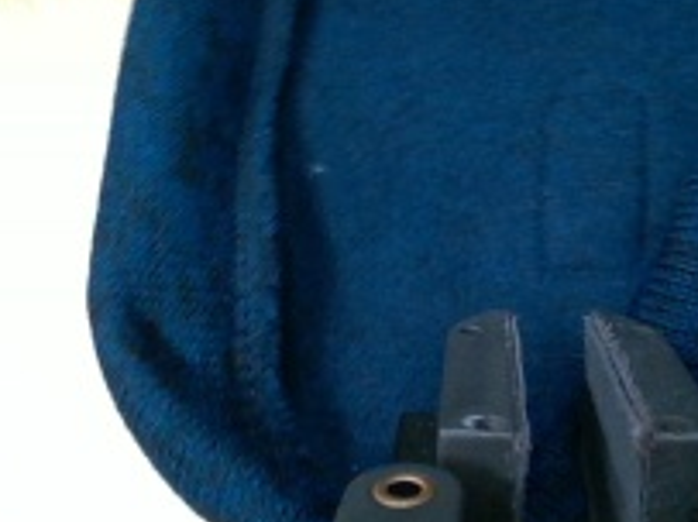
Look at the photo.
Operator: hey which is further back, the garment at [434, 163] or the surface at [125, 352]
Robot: garment at [434, 163]
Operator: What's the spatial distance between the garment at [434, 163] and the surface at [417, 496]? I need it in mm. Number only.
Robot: 91
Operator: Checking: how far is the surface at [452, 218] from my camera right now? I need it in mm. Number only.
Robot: 136
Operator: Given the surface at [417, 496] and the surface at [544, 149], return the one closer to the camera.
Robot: surface at [417, 496]
